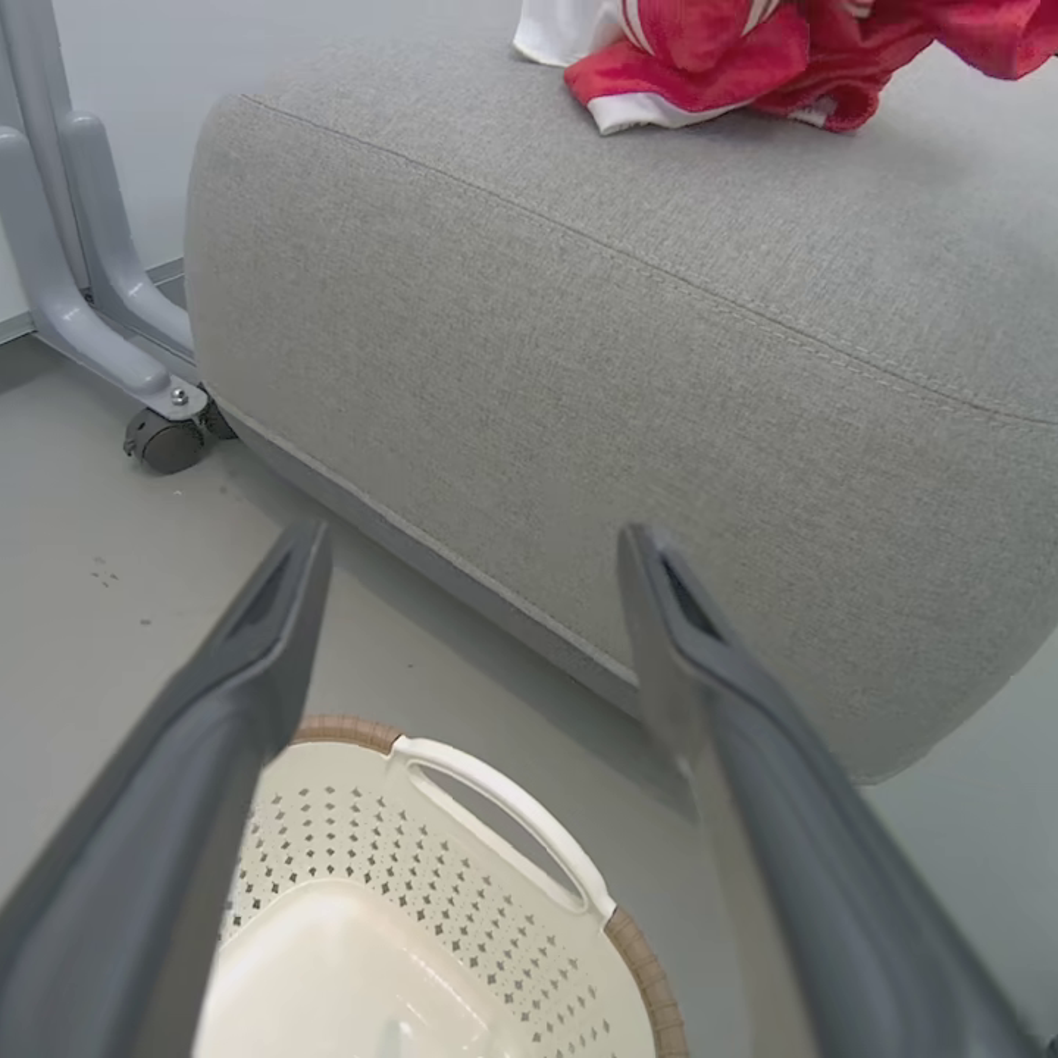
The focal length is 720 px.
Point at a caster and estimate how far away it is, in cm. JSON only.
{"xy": [162, 443], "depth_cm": 61.4}
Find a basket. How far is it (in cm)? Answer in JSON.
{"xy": [410, 945], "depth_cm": 39.4}
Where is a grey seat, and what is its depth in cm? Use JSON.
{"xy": [756, 332], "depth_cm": 30.3}
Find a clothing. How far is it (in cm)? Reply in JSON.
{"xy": [670, 60], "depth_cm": 34.7}
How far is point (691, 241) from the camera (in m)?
0.321
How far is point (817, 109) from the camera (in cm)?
38.2
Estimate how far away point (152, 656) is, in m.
0.510
